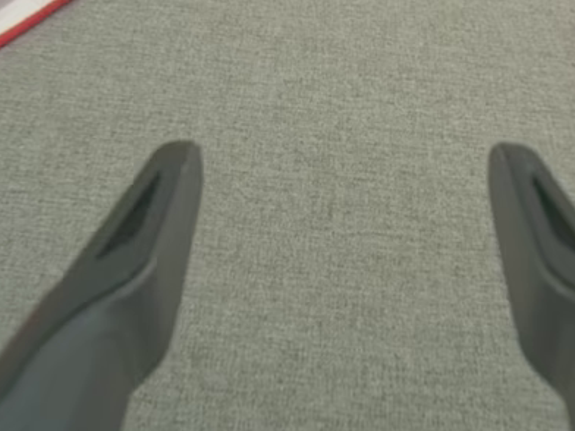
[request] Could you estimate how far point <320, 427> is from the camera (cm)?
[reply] 18.5
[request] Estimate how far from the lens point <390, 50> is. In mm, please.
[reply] 259
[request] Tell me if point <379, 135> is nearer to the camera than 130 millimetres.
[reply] No
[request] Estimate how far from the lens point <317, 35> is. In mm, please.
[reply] 261
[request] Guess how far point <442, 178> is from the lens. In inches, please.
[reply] 8.8
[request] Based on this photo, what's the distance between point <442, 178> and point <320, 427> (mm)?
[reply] 85
